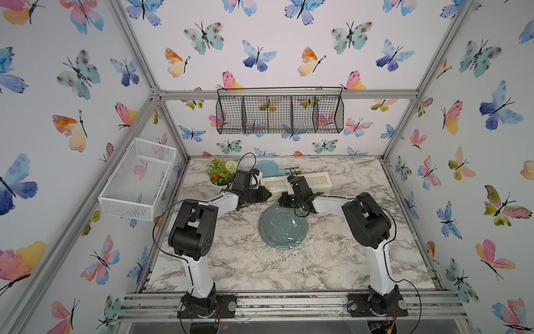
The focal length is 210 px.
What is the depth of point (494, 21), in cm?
72.7
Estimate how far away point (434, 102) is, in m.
0.90
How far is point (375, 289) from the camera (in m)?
0.66
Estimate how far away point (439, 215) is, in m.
0.86
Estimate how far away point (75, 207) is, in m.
0.56
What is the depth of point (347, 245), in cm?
90.2
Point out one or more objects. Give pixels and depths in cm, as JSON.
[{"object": "aluminium front rail", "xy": [130, 306], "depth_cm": 76.5}]
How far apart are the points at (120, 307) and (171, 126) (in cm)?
79.1
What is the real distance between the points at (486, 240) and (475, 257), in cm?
7.2
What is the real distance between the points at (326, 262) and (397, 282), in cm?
26.7
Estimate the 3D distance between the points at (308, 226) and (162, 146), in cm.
68.4
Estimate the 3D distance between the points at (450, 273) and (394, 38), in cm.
92.8
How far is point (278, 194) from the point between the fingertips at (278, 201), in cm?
5.3
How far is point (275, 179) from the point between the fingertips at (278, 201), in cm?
10.7
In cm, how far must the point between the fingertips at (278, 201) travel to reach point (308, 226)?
18.7
